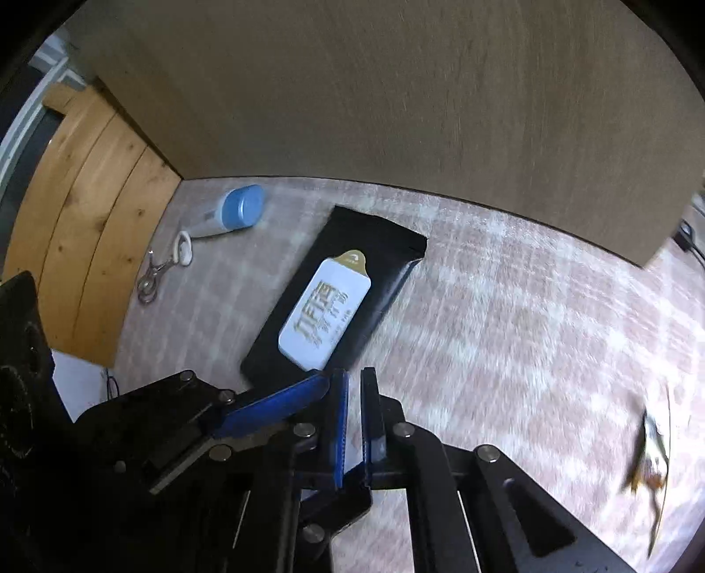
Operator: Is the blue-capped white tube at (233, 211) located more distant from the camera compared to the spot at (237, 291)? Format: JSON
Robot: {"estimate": false}
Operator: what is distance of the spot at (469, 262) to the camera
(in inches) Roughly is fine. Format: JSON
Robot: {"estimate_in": 7}
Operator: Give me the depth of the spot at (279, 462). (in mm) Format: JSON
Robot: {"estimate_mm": 64}
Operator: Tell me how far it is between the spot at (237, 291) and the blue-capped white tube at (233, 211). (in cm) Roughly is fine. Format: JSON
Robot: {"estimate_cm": 8}
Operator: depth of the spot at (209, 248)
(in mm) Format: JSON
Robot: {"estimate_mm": 295}
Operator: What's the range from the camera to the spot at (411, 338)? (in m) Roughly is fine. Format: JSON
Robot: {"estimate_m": 0.19}
